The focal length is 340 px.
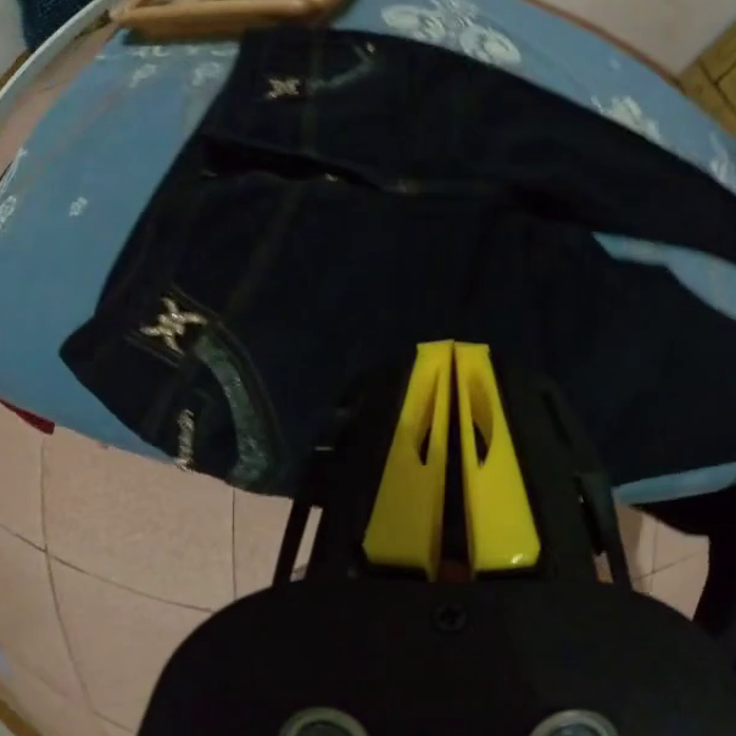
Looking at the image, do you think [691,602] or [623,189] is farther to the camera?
[691,602]

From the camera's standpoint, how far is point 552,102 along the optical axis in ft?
1.410

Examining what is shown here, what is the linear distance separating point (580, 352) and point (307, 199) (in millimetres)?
339

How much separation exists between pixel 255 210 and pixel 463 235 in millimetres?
218

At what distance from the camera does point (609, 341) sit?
335mm

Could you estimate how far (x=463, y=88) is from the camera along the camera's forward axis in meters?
0.408

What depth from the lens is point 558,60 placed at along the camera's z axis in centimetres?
49.0

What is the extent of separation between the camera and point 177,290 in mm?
303

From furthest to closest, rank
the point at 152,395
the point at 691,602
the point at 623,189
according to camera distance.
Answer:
the point at 691,602 > the point at 623,189 > the point at 152,395

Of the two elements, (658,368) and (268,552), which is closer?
(658,368)

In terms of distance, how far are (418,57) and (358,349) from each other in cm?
48.5

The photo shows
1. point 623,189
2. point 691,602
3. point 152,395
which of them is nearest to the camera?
point 152,395

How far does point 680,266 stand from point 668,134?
44.7 cm

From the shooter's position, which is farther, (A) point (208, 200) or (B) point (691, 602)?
(B) point (691, 602)

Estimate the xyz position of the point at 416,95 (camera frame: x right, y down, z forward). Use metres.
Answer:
(0.048, -0.389, 0.398)

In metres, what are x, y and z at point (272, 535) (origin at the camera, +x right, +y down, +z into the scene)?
(-0.293, 0.474, 0.925)

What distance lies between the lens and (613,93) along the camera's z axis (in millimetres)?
493

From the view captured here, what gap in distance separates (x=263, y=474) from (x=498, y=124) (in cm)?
52.8

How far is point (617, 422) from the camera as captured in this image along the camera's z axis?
32.6 cm

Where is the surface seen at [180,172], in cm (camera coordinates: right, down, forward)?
(-23.8, -22.7, 35.2)

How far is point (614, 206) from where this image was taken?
40.3cm

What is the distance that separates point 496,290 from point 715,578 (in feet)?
2.354

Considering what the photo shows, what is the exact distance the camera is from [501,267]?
335 millimetres
